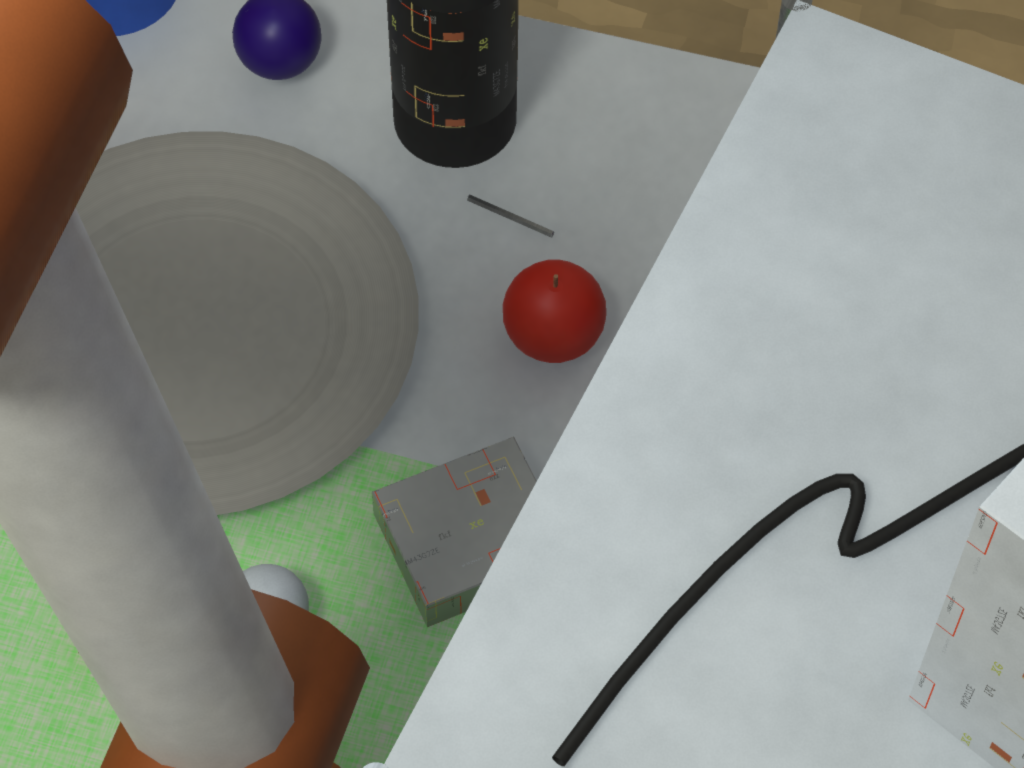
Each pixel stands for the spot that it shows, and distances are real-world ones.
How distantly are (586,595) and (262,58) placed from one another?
600mm

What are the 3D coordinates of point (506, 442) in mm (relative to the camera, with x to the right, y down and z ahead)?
(-3, 33, 1402)

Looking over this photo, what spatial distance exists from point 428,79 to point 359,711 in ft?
1.213

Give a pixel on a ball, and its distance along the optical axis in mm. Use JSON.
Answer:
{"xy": [276, 37], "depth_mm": 1519}

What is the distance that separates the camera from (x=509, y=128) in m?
1.529

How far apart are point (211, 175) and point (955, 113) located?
0.526 metres

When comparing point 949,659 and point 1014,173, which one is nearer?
point 949,659

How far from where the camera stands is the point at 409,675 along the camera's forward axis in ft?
4.469

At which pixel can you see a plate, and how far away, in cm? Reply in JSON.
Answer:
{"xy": [255, 302], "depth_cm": 147.5}

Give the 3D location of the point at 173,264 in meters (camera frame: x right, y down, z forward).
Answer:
(-0.200, -0.071, 1.488)

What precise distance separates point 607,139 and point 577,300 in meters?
0.159

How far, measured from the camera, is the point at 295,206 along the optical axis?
1.502 m

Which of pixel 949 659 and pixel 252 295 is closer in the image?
pixel 949 659

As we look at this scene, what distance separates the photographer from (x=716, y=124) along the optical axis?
154.8 cm

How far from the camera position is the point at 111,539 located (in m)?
0.911

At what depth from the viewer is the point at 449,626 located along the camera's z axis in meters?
1.377

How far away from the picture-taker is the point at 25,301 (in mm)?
771

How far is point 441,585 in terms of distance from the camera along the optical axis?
1358mm

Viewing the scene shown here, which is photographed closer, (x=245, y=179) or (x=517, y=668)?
(x=517, y=668)
